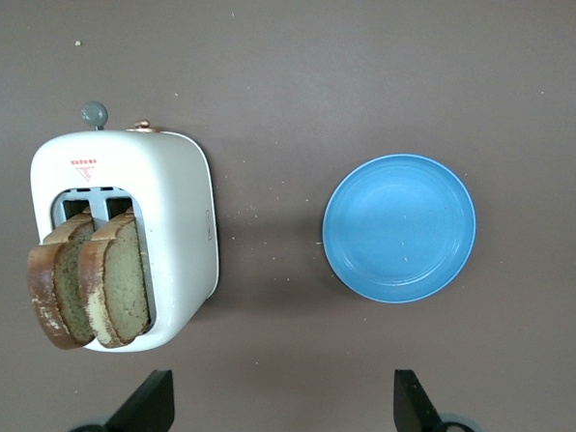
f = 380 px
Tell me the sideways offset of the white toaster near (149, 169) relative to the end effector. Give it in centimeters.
Should be 13.4 cm left.
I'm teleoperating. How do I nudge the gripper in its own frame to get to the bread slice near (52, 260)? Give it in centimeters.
Go 19.2 cm left, 3.2 cm up and 13.1 cm forward.
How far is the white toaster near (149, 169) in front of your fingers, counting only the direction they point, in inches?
Approximately 7.2 in.
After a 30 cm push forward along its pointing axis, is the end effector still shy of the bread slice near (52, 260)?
No
